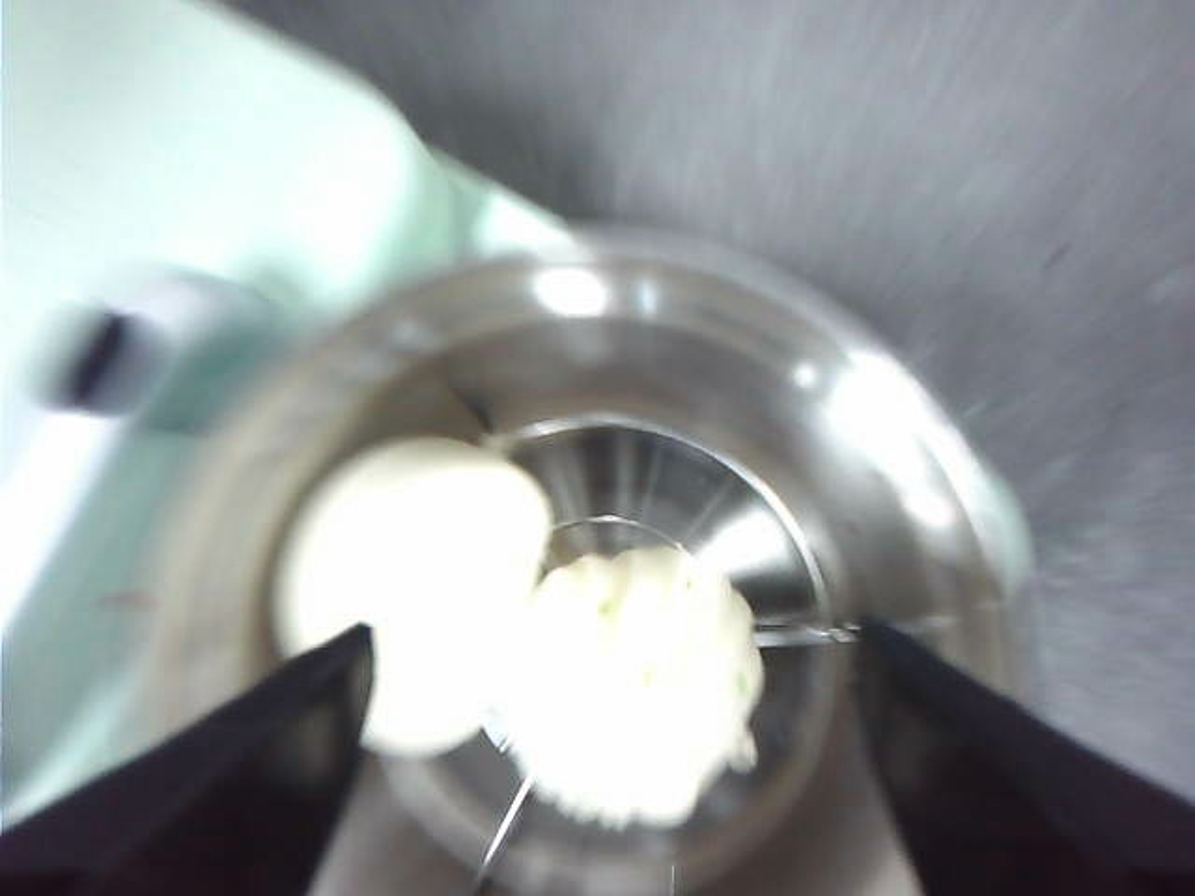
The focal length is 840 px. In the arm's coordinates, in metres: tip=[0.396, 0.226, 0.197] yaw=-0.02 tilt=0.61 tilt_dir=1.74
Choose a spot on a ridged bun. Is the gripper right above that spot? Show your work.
Ridged bun: at (645, 680)
Where the gripper would land: (642, 645)
Offset right in the picture ≈ 0.001 m
Offset up in the picture ≈ -0.006 m
Picture right, in the arm's axes = (cos(yaw), sin(yaw)) = (cos(-0.02), sin(-0.02)) = (1.000, -0.020)
Picture up, in the arm's axes = (-sin(yaw), cos(yaw)) = (0.020, 1.000)
Move = offset right × picture right + offset up × picture up = 0.001 × (1.000, -0.020) + (-0.006) × (0.020, 1.000) = (0.001, -0.006) m
New position = tip + move = (0.396, 0.226) + (0.001, -0.006) = (0.397, 0.220) m
Length of the move = √(0.001² + (-0.006)²) = 0.006 m
Lined up (within 0.02 m)? 0.006 < 0.02, so yes
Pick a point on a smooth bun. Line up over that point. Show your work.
Smooth bun: at (419, 577)
Where the gripper would land: (642, 645)
Offset right in the picture ≈ -0.041 m
Offset up in the picture ≈ 0.012 m
Picture right, in the arm's axes = (cos(yaw), sin(yaw)) = (cos(-0.02), sin(-0.02)) = (1.000, -0.020)
Picture up, in the arm's axes = (-sin(yaw), cos(yaw)) = (0.020, 1.000)
Move = offset right × picture right + offset up × picture up = -0.041 × (1.000, -0.020) + 0.012 × (0.020, 1.000) = (-0.041, 0.013) m
New position = tip + move = (0.396, 0.226) + (-0.041, 0.013) = (0.355, 0.239) m
Length of the move = √((-0.041)² + 0.013²) = 0.043 m
Lined up before moving (within 0.02 m)? 0.043 ≥ 0.02, so no
